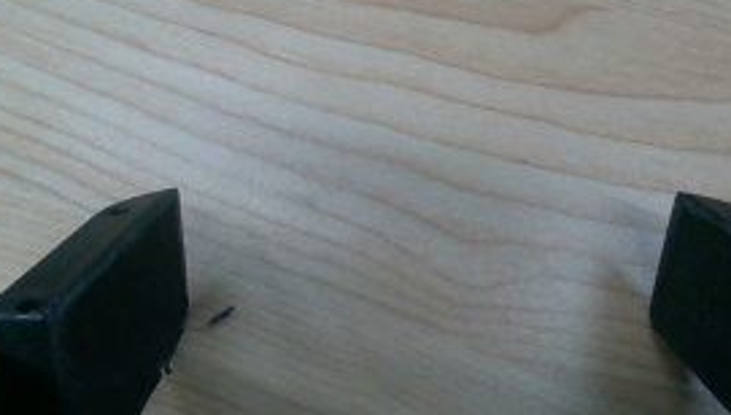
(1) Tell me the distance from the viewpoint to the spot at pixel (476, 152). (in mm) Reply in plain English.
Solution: Looking through the camera, the spot at pixel (476, 152) is about 120 mm away.
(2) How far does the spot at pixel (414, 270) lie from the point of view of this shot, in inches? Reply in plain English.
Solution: Seen from the camera, the spot at pixel (414, 270) lies at a depth of 4.3 in.
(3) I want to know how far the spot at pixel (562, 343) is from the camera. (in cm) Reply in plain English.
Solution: Measured from the camera, the spot at pixel (562, 343) is 10.3 cm away.
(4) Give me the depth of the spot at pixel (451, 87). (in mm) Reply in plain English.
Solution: Looking through the camera, the spot at pixel (451, 87) is about 127 mm away.
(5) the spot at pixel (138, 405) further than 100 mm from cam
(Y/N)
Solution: N
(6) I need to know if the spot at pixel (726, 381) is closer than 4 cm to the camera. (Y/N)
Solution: N
